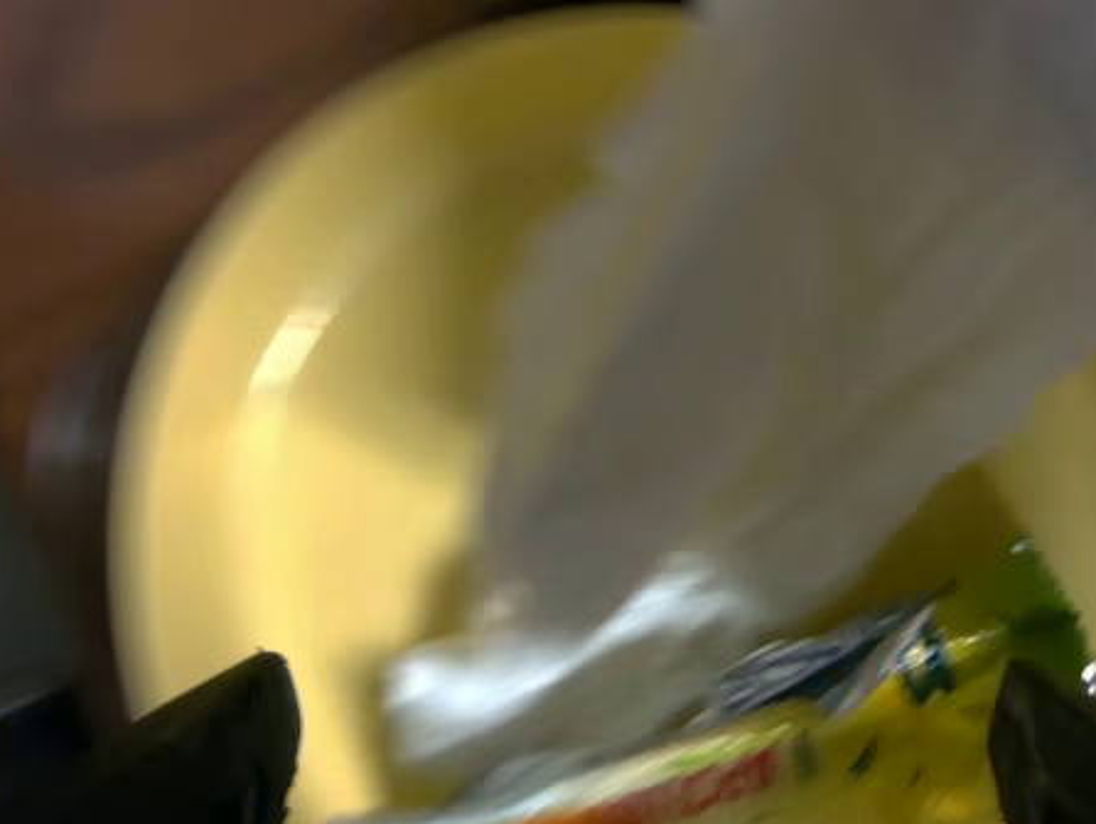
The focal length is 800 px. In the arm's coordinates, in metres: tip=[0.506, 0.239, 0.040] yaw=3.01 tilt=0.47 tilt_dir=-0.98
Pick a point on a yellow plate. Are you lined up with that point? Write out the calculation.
Yellow plate: at (301, 456)
Going straight down, the gripper lands at: (715, 625)
Offset right in the picture ≈ -0.082 m
Offset up in the picture ≈ 0.026 m
Picture right, in the arm's axes = (cos(yaw), sin(yaw)) = (cos(3.01), sin(3.01)) = (-0.991, 0.131)
Picture up, in the arm's axes = (-sin(yaw), cos(yaw)) = (-0.131, -0.991)
Move = offset right × picture right + offset up × picture up = -0.082 × (-0.991, 0.131) + 0.026 × (-0.131, -0.991) = (0.078, -0.037) m
Goal = tip + move = (0.506, 0.239) + (0.078, -0.037) = (0.584, 0.202) m
Distance to move = √(0.078² + (-0.037)²) = 0.086 m
Lined up (within 0.02 m)? 0.086 ≥ 0.02, so no
